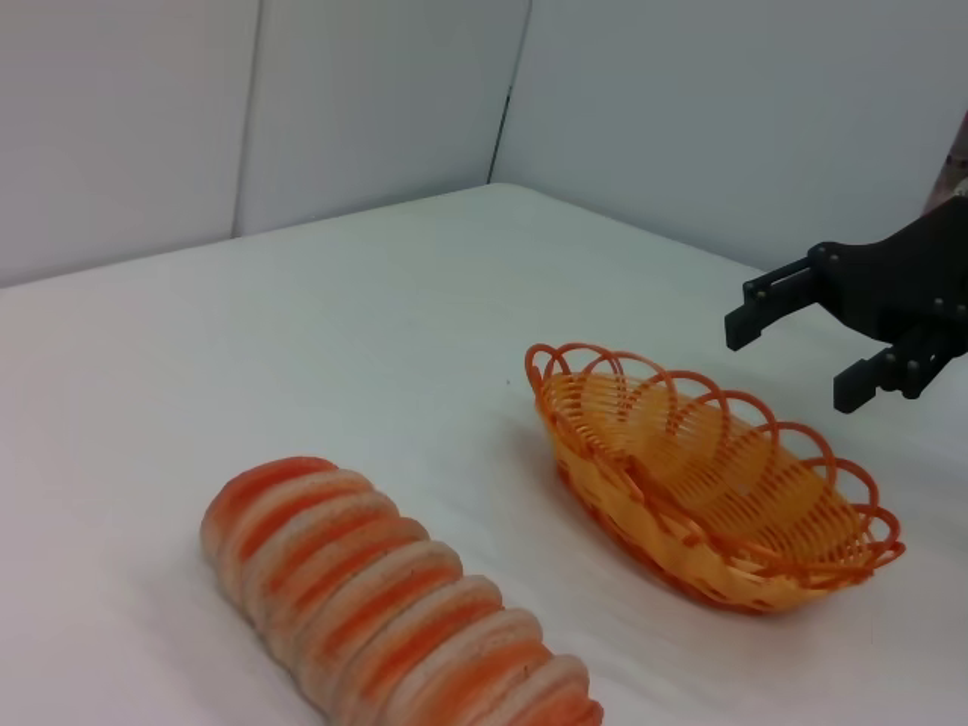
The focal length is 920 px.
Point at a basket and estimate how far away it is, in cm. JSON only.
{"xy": [708, 471], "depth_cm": 41.7}
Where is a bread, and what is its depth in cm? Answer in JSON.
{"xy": [398, 610], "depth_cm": 25.7}
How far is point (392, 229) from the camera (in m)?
0.678
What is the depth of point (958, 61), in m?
0.720
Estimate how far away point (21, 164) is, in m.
0.432
